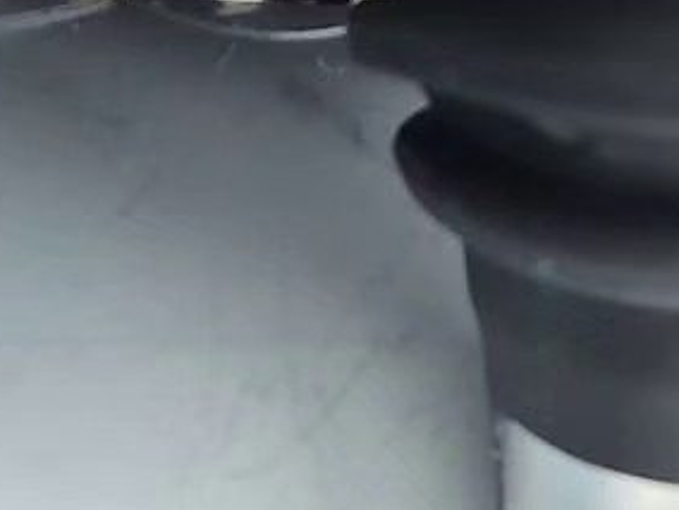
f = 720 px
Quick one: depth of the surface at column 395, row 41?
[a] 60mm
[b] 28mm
[a] 60mm
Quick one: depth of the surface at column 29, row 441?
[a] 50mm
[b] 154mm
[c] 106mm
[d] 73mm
[d] 73mm
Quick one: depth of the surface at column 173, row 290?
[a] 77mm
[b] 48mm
[a] 77mm
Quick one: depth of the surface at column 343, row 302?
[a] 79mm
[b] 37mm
[a] 79mm
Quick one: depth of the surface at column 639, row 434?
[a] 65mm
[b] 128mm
[a] 65mm
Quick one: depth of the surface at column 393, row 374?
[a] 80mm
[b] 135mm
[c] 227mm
[a] 80mm
